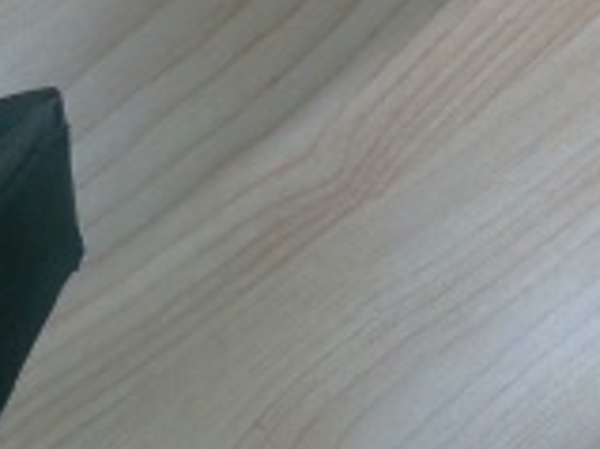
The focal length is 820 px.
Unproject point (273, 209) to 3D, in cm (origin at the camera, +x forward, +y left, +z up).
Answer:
(19.9, 0.6, 0.4)

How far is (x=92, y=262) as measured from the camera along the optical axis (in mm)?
194

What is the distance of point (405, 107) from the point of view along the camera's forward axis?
20.6 cm

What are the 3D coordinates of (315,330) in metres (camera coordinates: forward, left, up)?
(0.196, -0.004, -0.025)

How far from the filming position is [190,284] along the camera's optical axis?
0.195 metres

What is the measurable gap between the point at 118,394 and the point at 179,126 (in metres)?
0.064

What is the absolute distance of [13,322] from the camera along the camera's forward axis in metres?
0.092

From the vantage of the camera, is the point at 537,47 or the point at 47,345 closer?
the point at 47,345

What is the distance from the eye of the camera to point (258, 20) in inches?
8.10

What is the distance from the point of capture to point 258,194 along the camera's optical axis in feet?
0.655

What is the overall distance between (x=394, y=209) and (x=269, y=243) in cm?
3.2

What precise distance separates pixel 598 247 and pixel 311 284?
0.073 m

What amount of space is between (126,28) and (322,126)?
0.055 meters

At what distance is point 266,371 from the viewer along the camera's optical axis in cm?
19.4

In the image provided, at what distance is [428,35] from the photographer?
209 mm

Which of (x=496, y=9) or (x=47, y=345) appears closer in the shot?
(x=47, y=345)

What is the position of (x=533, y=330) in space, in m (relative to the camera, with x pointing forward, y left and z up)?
(0.201, -0.057, -0.026)

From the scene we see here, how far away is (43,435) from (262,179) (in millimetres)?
76

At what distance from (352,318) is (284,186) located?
0.117 feet

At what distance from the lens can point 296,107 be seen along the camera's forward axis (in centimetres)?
20.4
